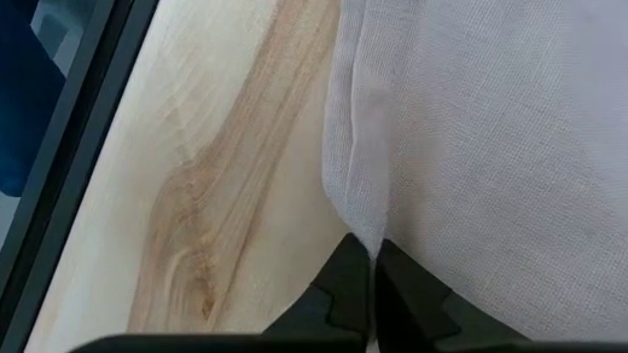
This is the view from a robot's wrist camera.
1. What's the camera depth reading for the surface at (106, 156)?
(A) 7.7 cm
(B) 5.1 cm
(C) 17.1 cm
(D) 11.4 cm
D
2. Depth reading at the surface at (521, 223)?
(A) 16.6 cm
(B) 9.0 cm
B
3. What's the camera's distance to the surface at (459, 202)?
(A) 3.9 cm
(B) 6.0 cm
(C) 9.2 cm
C
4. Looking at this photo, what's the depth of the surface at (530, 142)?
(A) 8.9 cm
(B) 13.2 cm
A
